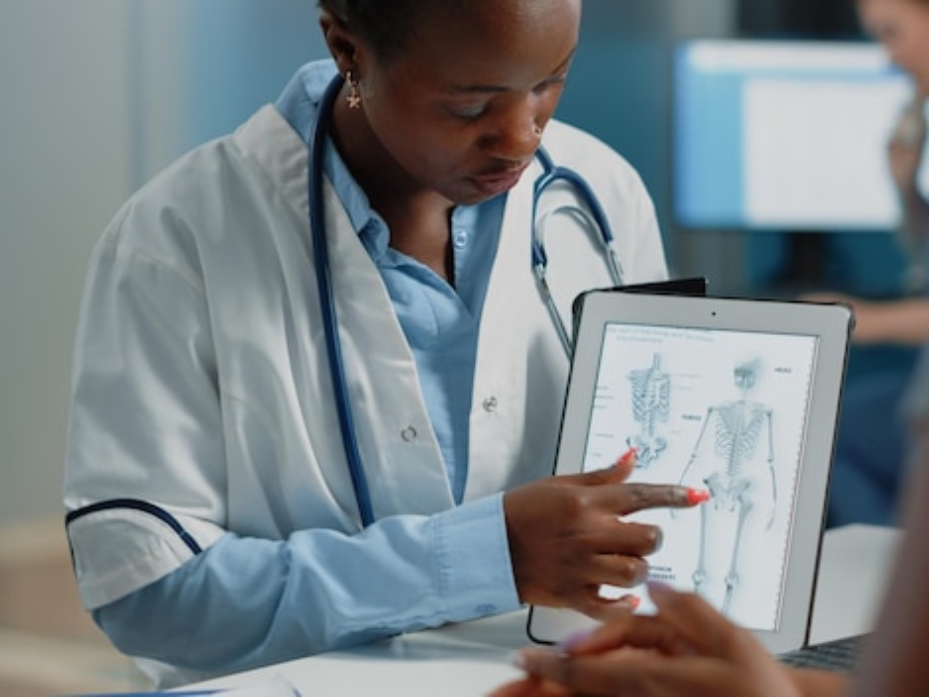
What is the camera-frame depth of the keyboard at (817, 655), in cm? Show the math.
Edges: (778, 658), (866, 638)
Physical span across the line of sight ≈ 6.7 cm
Span in pixels = sqrt((866 - 778)^2 + (658 - 638)^2) = 90 px
Focal length ≈ 1750 px
Depth = focal length * physical span / span in pixels = 1750 * 6.7 / 90 = 130.3 cm
